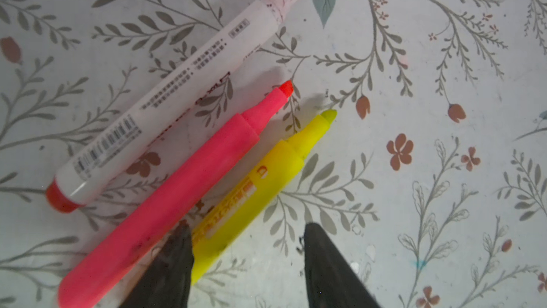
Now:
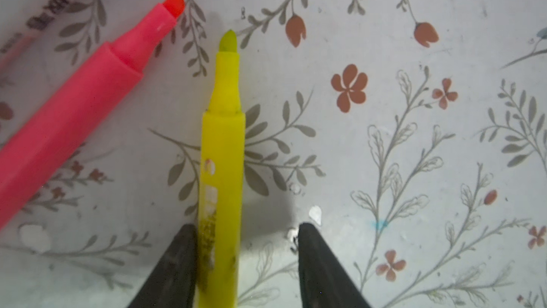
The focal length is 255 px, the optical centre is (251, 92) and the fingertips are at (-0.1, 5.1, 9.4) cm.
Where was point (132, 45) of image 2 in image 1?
[258, 116]
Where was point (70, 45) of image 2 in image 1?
[206, 112]
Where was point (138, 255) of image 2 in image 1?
[236, 278]
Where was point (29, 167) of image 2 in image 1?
[181, 204]
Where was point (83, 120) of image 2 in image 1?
[220, 170]
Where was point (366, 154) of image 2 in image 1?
[411, 204]
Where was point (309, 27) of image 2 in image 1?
[372, 105]
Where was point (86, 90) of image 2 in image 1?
[226, 149]
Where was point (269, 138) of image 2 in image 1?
[339, 188]
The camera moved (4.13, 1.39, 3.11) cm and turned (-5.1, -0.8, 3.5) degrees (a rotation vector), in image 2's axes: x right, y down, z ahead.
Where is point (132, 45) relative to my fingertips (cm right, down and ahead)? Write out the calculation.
Same point in image 1: (258, 116)
Lens distortion: small
With the camera's turn undone = (258, 116) rotated by (5.1, 0.8, -3.5) degrees = (262, 93)
Shift in x = 262 - 132 = 130 px
Pixels from centre = 262 - 251 = 11 px
Depth = (focal length * move right - pixels from centre * move ahead) / shift = (255 * 4.13 - 11 * 3.11) / 130 = (1053.15 - 34.21) / 130 = 1018.94 / 130 = 7.8 cm
Right of the camera: about -3.7 cm
Down from the camera: about -1.3 cm
From the fingertips = (right, down, depth) - fingertips = (-3.7, -1.3, 7.8) - (-0.1, 5.1, 9.4) = (-3.6, -6.4, -1.6) cm
Between the fingers? no
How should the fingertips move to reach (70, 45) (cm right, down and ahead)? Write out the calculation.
Same point in image 1: (206, 112)
Lens distortion: small
With the camera's turn undone = (206, 112) rotated by (5.1, 0.8, -3.5) degrees = (210, 92)
Shift in x = 210 - 70 = 140 px
Pixels from centre = 210 - 251 = -41 px
Depth = (focal length * move right - pixels from centre * move ahead) / shift = (255 * 4.13 - (-41) * 3.11) / 140 = (1053.15 - (-127.51)) / 140 = 1180.66 / 140 = 8.4 cm
Right of the camera: about -6.0 cm
Down from the camera: about -1.4 cm
From the fingertips = (right, down, depth) - fingertips = (-6.0, -1.4, 8.4) - (-0.1, 5.1, 9.4) = (-5.9, -6.5, -1.0) cm
Between the fingers? no
